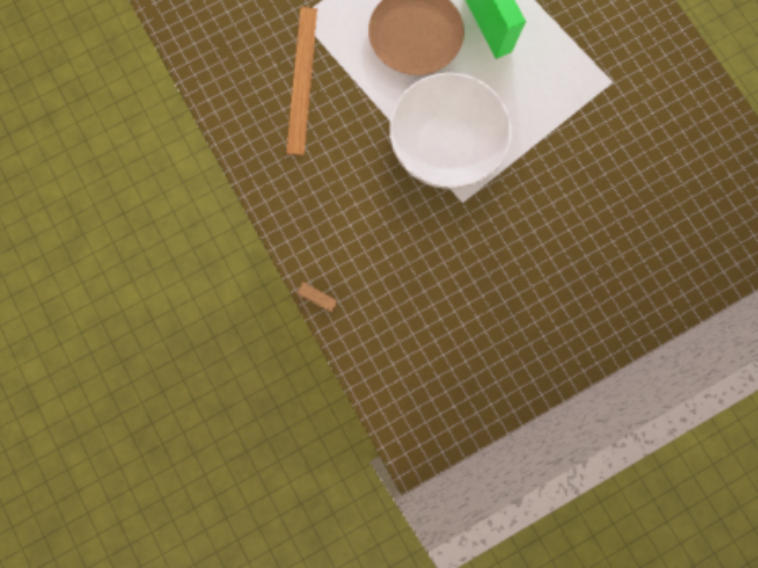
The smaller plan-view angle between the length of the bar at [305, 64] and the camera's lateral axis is 86°.
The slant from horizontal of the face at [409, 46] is 0°.
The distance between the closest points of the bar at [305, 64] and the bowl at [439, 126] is 117 mm.
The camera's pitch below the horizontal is 78°.
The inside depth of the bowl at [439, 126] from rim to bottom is 43 mm.
